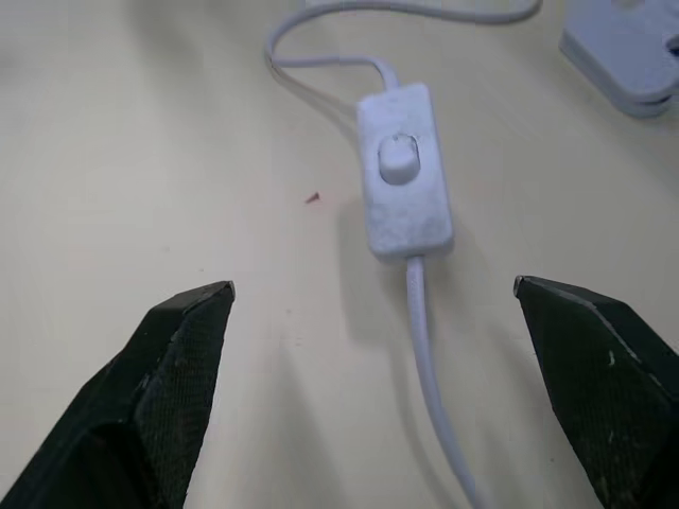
Tell me how far into the scene the spot at pixel <370, 231> sits, measured from the camera. Round it. roughly 13 cm
camera to the spot at pixel <250, 87> distance pls
Round it. roughly 23 cm
I'd like the distance from the camera to the spot at pixel <190, 376>. Round it. roughly 7 cm
